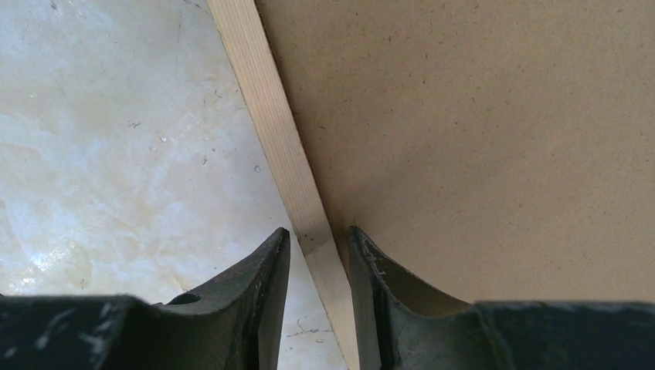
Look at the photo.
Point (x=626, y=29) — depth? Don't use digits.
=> One hundred thirty-seven millimetres
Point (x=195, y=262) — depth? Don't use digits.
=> One hundred sixty millimetres
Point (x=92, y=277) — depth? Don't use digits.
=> One hundred fifty-eight millimetres
